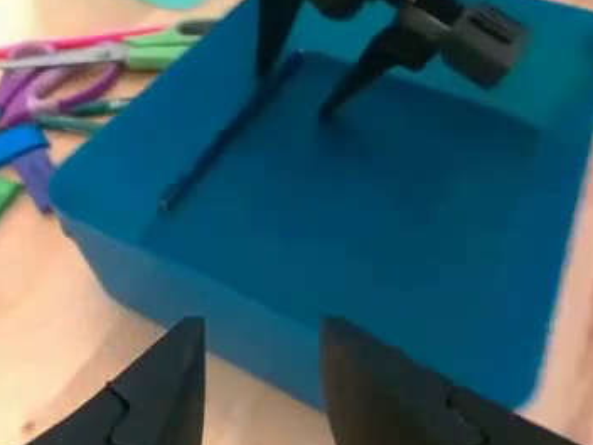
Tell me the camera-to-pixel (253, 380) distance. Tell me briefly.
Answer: 23.1 cm or so.
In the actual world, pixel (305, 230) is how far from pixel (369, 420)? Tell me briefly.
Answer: It comes to 20.1 cm.
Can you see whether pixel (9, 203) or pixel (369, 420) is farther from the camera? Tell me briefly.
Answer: Pixel (9, 203) is further away.
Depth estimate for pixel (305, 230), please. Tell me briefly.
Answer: 28.1 cm, roughly.
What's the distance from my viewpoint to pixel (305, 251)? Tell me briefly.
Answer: Pixel (305, 251) sits about 27.2 cm away.
